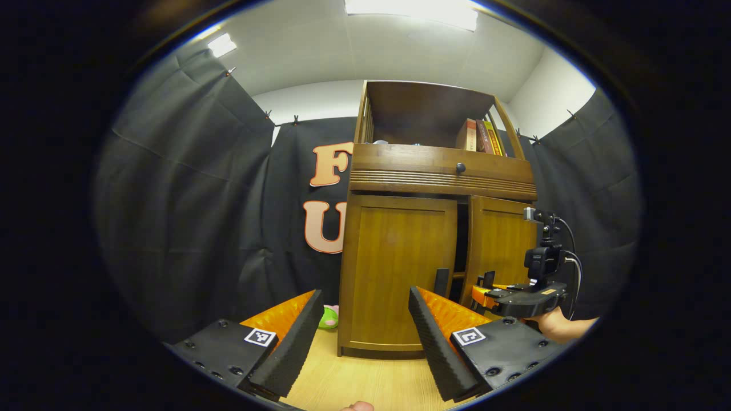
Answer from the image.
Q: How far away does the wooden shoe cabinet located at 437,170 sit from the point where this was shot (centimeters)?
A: Around 43.6 centimeters.
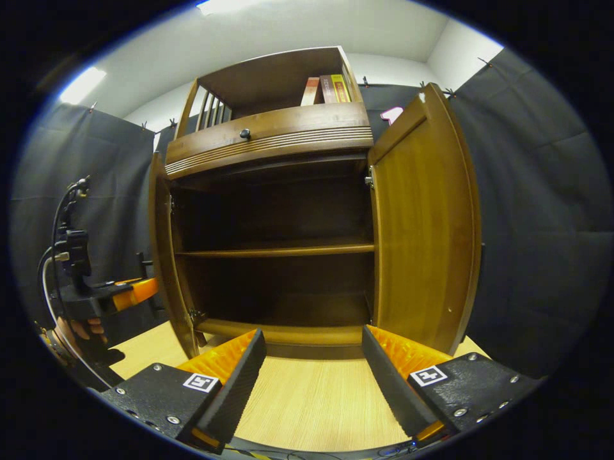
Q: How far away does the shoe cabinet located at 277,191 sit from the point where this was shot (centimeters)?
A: Around 82.5 centimeters.
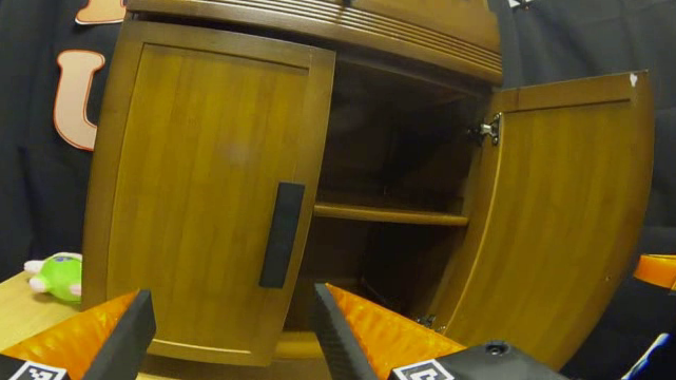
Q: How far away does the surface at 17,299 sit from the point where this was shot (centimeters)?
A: Around 42.5 centimeters.
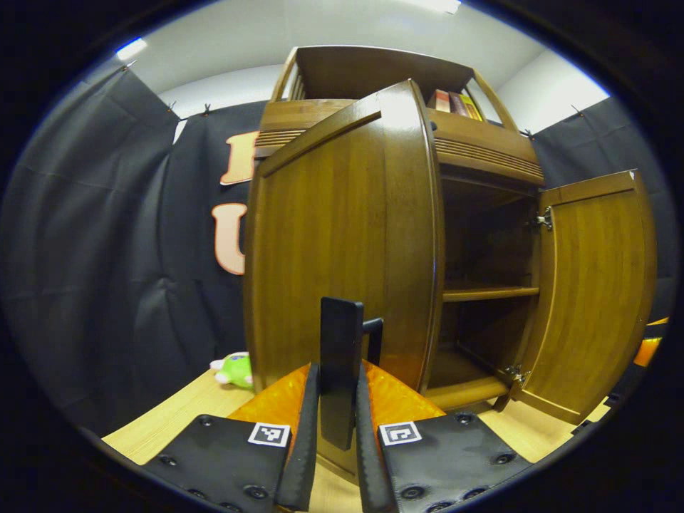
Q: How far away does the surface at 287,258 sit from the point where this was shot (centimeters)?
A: Around 27.0 centimeters.
